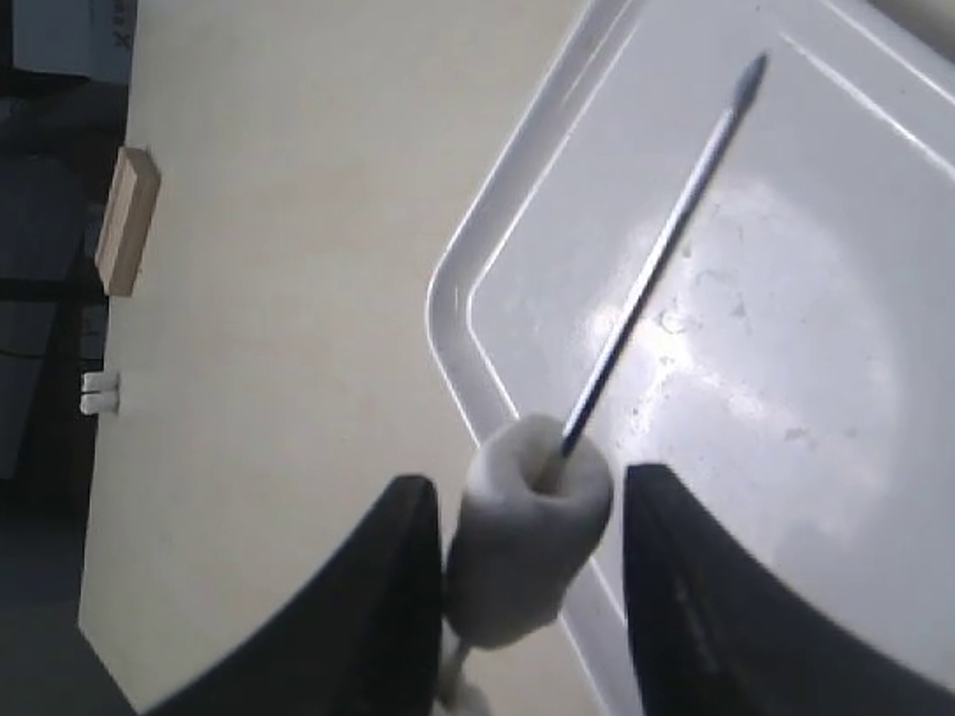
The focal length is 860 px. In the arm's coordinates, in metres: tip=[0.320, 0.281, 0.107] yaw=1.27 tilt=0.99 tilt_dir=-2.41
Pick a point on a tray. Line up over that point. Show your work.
Tray: at (853, 365)
Where the gripper would land: (942, 490)
Offset right in the picture ~ -0.021 m
Offset up in the picture ~ 0.027 m
Picture right, in the arm's axes = (cos(yaw), sin(yaw)) = (cos(1.27), sin(1.27)) = (0.296, 0.955)
Picture up, in the arm's axes = (-sin(yaw), cos(yaw)) = (-0.955, 0.296)
Move = offset right * picture right + offset up * picture up = -0.021 * (0.296, 0.955) + 0.027 * (-0.955, 0.296) = (-0.032, -0.012) m
Goal = tip + move = (0.320, 0.281) + (-0.032, -0.012) = (0.288, 0.269) m
Length of the move = sqrt((-0.032)**2 + (-0.012)**2) = 0.034 m
Already lined up (within 0.02 m)? 0.034 >= 0.02, so no
